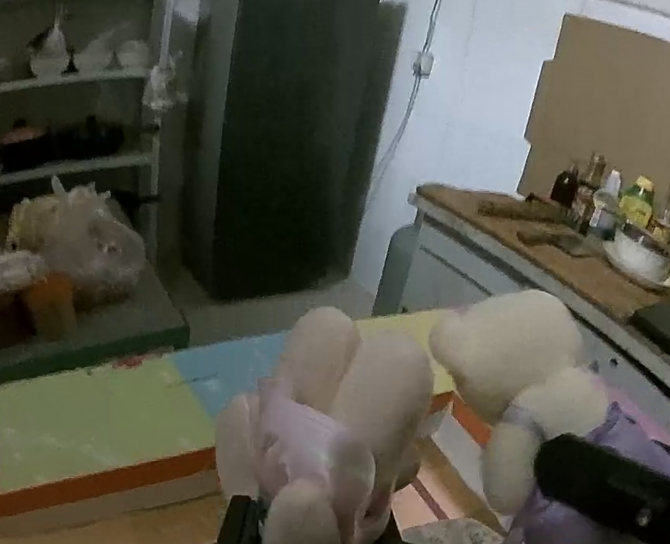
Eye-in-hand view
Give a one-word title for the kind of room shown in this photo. Kitchen
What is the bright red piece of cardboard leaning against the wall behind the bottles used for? The cardboard behind the bottles is brown, not bright red, and it seems to shield the wall.
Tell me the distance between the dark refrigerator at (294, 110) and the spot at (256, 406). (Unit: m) 1.76 m
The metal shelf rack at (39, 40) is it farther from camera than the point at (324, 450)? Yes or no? yes
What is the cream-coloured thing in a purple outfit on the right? It is a plush toy.
